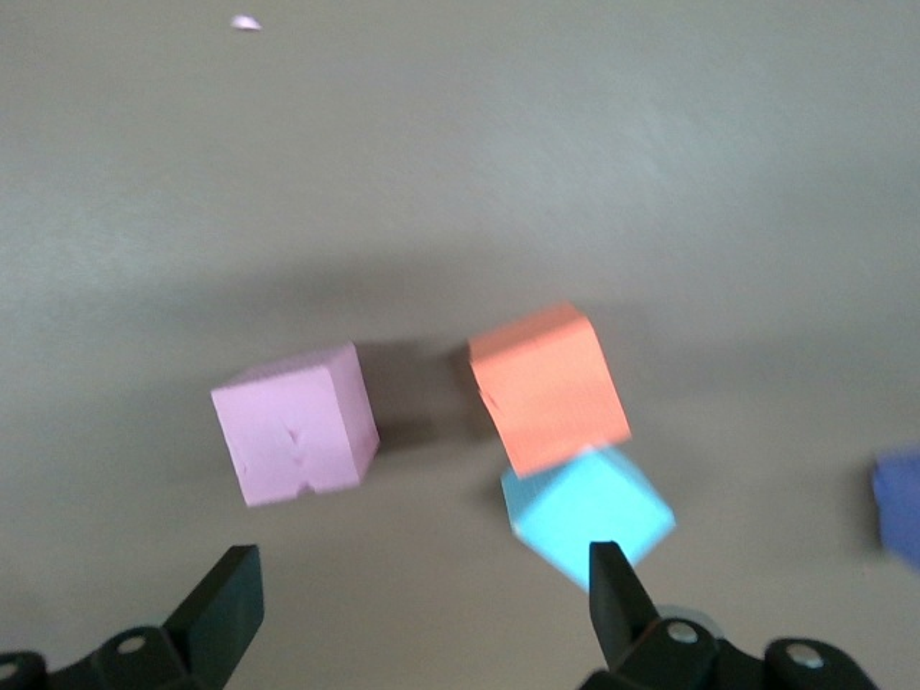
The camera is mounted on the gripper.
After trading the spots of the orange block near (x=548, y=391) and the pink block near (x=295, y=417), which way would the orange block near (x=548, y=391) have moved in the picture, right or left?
left
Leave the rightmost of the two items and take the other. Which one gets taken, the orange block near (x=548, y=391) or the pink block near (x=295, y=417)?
the pink block
